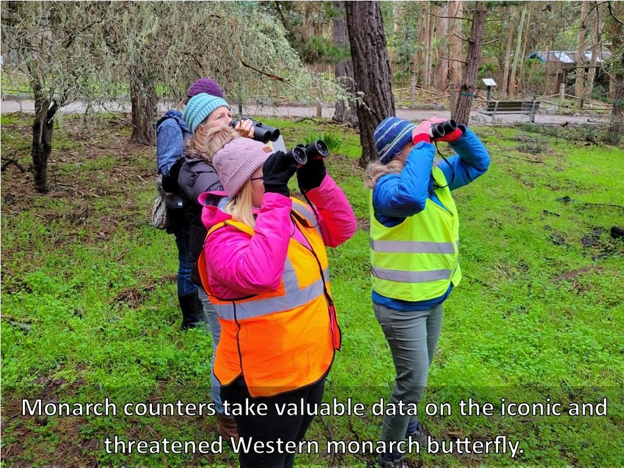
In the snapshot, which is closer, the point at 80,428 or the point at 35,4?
the point at 80,428

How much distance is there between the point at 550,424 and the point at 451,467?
80cm

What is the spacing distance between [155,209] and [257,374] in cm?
212

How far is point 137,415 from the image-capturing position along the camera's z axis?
303cm

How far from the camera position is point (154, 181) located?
7289mm

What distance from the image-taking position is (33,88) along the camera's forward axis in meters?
4.72

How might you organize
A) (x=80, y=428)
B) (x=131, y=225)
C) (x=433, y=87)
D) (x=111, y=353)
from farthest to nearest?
(x=433, y=87) > (x=131, y=225) > (x=111, y=353) > (x=80, y=428)

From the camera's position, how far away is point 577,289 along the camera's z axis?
4895 mm

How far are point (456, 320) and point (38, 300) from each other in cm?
357

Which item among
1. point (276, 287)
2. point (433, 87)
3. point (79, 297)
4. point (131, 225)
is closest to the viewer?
point (276, 287)

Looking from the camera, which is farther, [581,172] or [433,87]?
[433,87]

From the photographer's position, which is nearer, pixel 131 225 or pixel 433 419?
pixel 433 419

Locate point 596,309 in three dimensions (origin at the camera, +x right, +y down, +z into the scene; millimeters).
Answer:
(2597, 691, 4504)

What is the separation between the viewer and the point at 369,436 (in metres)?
2.95

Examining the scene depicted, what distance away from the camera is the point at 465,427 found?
10.1ft

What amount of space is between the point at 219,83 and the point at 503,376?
13.8 ft

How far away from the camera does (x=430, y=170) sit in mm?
2279

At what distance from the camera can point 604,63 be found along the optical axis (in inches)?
430

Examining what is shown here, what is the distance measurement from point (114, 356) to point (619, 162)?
11.1 metres

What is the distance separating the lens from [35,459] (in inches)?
105

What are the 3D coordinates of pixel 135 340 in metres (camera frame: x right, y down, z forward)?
(-1.34, 0.81, 3.75)

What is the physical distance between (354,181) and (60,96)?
4343mm

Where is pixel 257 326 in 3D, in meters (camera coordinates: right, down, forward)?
(-0.19, 0.33, 1.75)
